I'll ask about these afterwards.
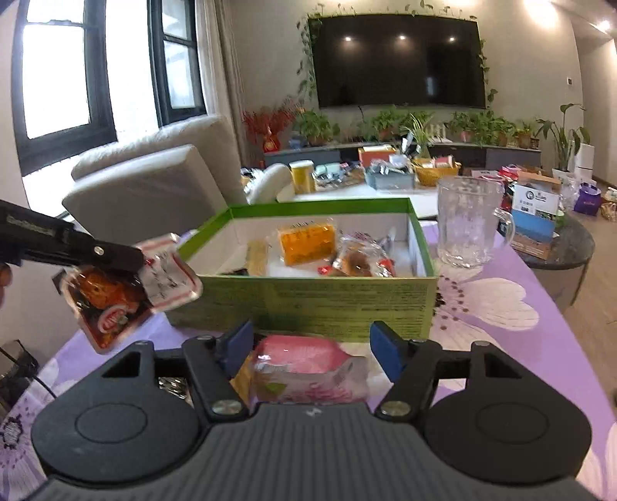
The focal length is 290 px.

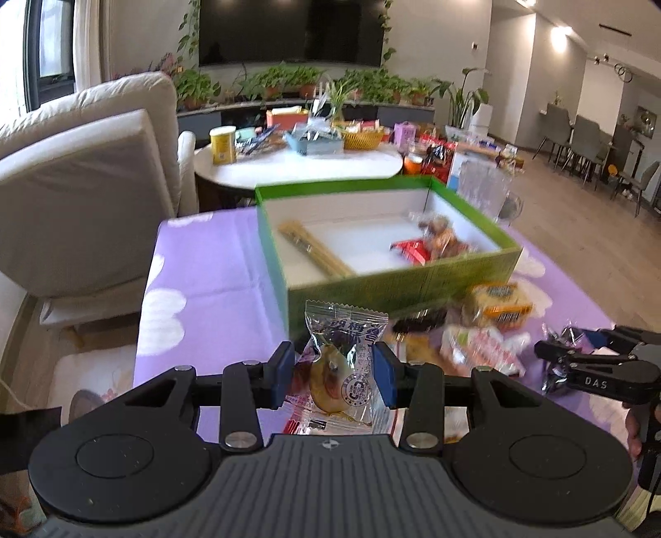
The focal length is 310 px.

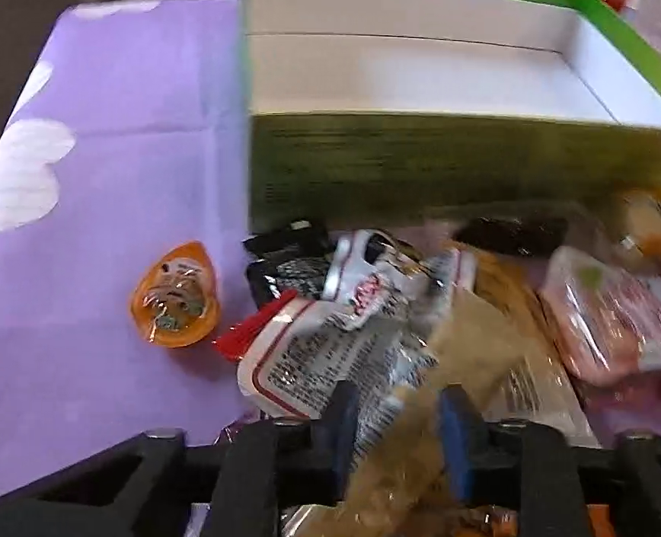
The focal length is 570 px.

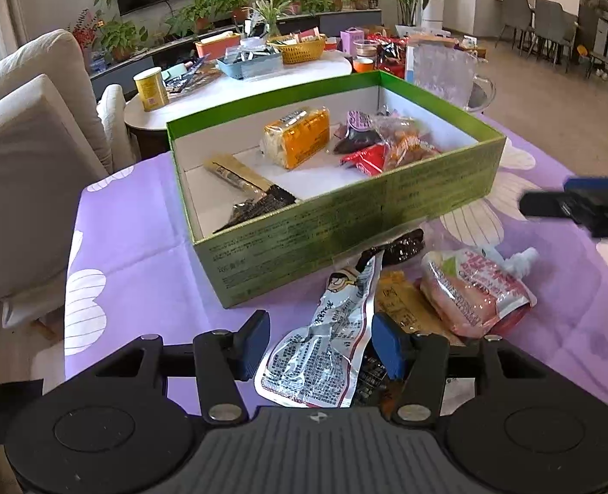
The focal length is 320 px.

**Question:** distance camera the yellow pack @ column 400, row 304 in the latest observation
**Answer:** about 19.7 cm

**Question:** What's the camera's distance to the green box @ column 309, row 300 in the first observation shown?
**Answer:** about 23.1 cm

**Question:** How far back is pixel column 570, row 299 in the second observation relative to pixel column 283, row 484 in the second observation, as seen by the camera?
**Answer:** about 30.2 cm

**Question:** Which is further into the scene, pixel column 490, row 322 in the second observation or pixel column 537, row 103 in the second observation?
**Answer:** pixel column 537, row 103 in the second observation

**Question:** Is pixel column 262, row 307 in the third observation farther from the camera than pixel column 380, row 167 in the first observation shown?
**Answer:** no

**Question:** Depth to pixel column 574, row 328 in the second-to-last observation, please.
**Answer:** about 22.4 cm

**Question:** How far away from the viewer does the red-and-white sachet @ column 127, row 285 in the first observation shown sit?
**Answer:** about 17.5 cm

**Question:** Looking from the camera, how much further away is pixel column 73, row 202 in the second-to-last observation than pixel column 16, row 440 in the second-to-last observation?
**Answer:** about 8.3 cm

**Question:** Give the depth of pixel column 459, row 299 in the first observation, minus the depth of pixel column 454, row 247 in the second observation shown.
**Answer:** -6.4 cm

